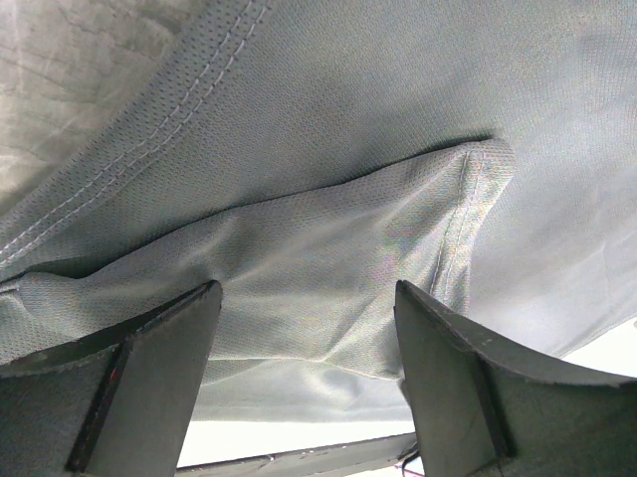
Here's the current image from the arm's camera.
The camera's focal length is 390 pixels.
distance camera to the surface at [369, 301]	18.1 centimeters
deeper object, the surface at [155, 202] vs the surface at [226, 30]	the surface at [155, 202]
the surface at [209, 262] distance from viewpoint	12.6 centimeters
distance camera to the surface at [236, 263]	13.1 centimeters
sensor-to-surface at [88, 197] distance	9.2 centimeters
point-to-point distance the surface at [236, 263]–the surface at [226, 30]	7.3 centimeters
